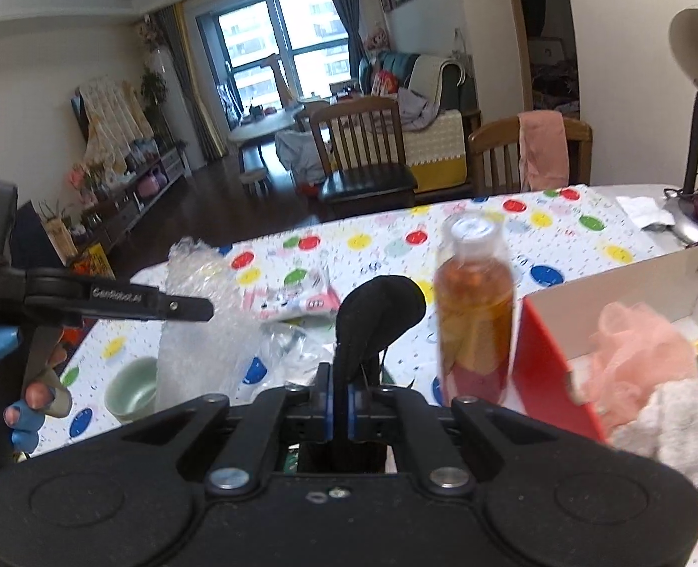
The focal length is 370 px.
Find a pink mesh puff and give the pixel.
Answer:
(634, 352)

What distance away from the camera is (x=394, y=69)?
2.946 meters

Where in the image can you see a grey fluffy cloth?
(684,422)

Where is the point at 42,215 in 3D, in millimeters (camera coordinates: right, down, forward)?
(-2357, -527, 2121)

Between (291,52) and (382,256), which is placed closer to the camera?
(382,256)

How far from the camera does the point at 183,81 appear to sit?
3.930 metres

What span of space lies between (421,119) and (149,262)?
2163 mm

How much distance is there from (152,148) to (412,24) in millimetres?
3022

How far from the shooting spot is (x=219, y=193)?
3425mm

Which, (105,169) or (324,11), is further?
(324,11)

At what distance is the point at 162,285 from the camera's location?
65.5cm

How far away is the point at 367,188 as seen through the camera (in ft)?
5.220

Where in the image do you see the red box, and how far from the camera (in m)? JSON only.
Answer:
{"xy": [543, 372], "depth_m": 0.260}

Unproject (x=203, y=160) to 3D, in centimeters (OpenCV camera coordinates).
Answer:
(-189.6, -161.0, 443.1)

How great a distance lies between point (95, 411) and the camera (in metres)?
0.417

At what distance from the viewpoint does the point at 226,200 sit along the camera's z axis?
3225 millimetres

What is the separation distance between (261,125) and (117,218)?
5.353ft

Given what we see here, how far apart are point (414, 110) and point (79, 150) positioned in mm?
2952

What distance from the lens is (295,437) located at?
91 millimetres

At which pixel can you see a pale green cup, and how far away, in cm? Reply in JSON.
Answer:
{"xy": [132, 387], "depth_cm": 37.6}

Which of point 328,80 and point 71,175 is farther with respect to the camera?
point 328,80
